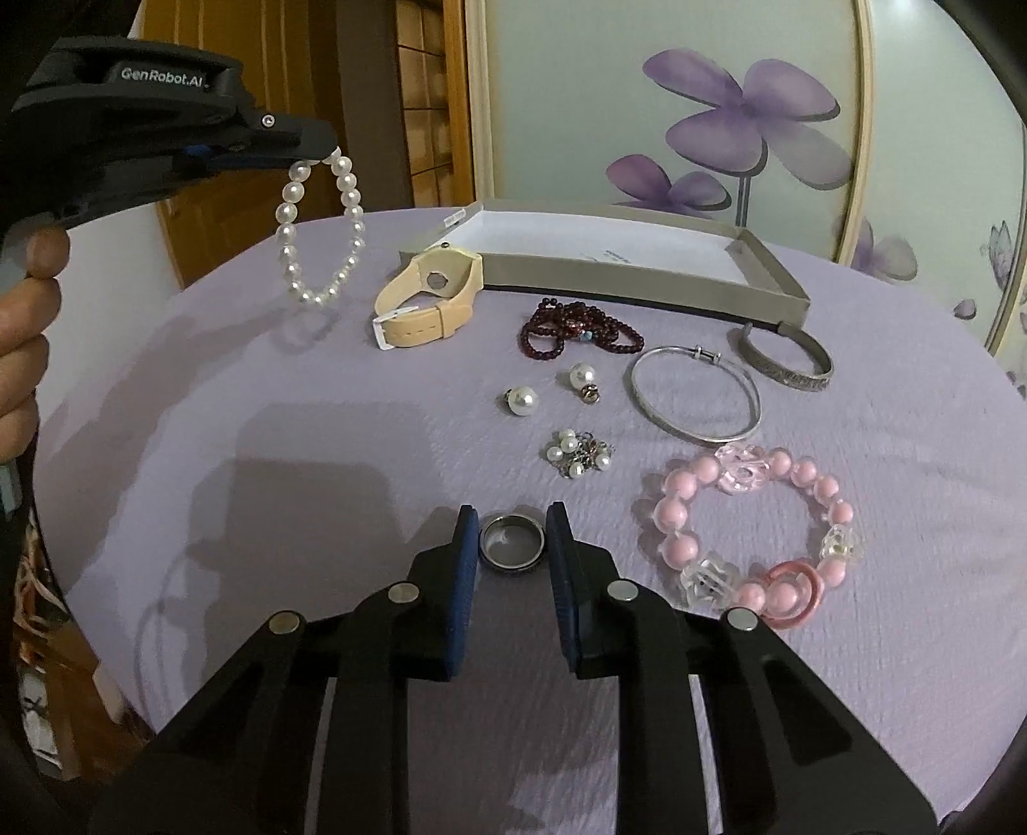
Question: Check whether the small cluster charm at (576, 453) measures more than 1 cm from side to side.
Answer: Yes

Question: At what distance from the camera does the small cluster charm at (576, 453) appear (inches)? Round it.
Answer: 6 in

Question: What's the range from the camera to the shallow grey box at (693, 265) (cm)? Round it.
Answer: 30 cm

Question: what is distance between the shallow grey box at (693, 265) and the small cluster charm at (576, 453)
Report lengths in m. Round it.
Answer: 0.25 m

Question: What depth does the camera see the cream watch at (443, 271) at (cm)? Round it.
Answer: 25 cm

